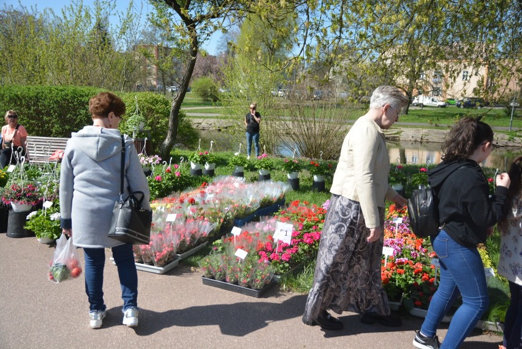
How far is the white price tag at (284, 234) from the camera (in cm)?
429.3
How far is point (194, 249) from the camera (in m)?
4.988
